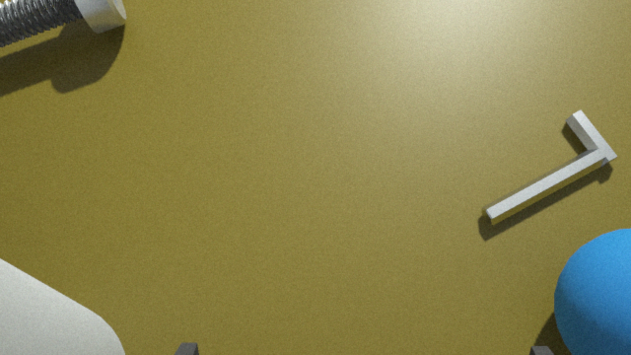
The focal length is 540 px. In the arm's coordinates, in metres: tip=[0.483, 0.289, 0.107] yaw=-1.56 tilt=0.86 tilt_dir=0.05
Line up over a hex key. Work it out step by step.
Hex key: pixel (557, 175)
Spot straight below the gripper: (360, 353)
Gap right in the image ≈ 0.071 m
Gap up in the image ≈ 0.060 m
Image right, in the arm's axes = (cos(yaw), sin(yaw)) = (cos(-1.56), sin(-1.56)) = (0.011, -1.000)
Image up, in the arm's axes = (-sin(yaw), cos(yaw)) = (1.000, 0.011)
Move = gap right × image right + gap up × image up = 0.071 × (0.011, -1.000) + 0.060 × (1.000, 0.011) = (0.061, -0.070) m
Goal = tip + move = (0.483, 0.289) + (0.061, -0.070) = (0.544, 0.219) m
Length of the move = √(0.061² + (-0.070)²) = 0.093 m
Already lined up (within 0.02 m)? 0.093 ≥ 0.02, so no
